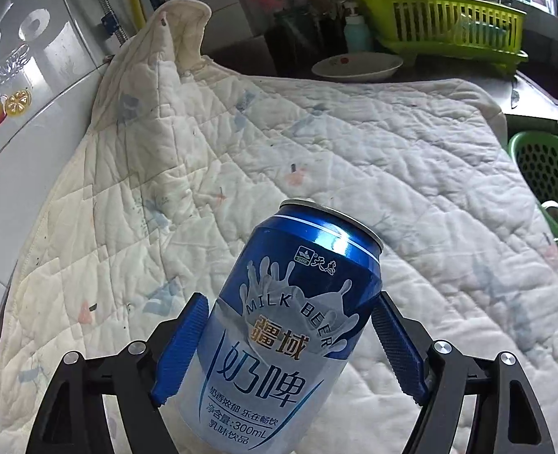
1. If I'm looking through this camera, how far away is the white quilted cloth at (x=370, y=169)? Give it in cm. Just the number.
23.7
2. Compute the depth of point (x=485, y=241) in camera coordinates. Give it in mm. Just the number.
151
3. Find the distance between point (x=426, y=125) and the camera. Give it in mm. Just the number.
255
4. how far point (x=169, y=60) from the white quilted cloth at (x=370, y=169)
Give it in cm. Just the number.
28.9
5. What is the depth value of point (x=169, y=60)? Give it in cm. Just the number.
26.0
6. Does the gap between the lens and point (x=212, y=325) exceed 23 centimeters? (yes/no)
no
